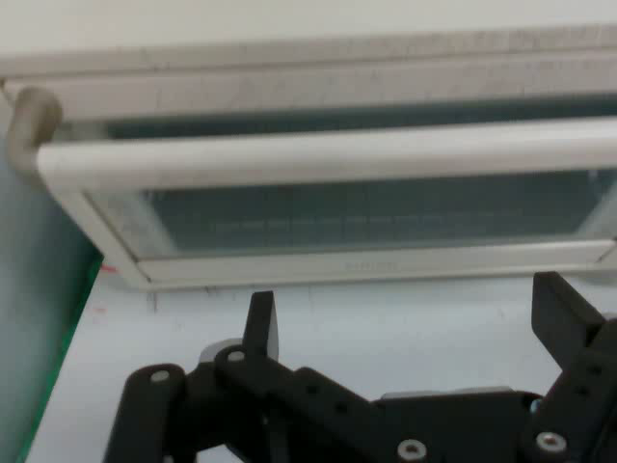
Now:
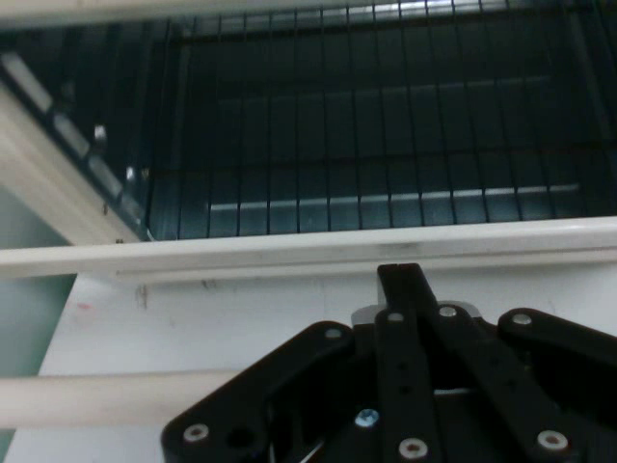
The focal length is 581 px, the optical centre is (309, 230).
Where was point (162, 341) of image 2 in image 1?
[170, 339]
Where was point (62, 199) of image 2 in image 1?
[99, 217]
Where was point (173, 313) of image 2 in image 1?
[179, 314]
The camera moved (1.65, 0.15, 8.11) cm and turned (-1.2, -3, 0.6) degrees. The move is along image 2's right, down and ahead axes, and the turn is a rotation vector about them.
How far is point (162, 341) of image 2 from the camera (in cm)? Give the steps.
Same point in image 1: (170, 339)
Lens distortion: small
Corrected for the turn = (170, 339) rotated by (1.2, 3, -0.6) degrees = (203, 327)
Parallax in x = 203 - 162 = 41 px
Pixels from centre = 203 - 309 = -106 px
Depth = (focal length * move right - pixels from centre * move ahead) / parallax = (581 * 1.65 - (-106) * 8.11) / 41 = (958.65 - (-859.66)) / 41 = 1818.31 / 41 = 44.3 cm
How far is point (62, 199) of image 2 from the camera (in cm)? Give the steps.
Same point in image 1: (99, 217)
Lens distortion: small
Corrected for the turn = (99, 217) rotated by (1.2, 3, -0.6) degrees = (132, 207)
Parallax in x = 132 - 62 = 70 px
Pixels from centre = 132 - 309 = -177 px
Depth = (focal length * move right - pixels from centre * move ahead) / parallax = (581 * 1.65 - (-177) * 8.11) / 70 = (958.65 - (-1435.47)) / 70 = 2394.12 / 70 = 34.2 cm
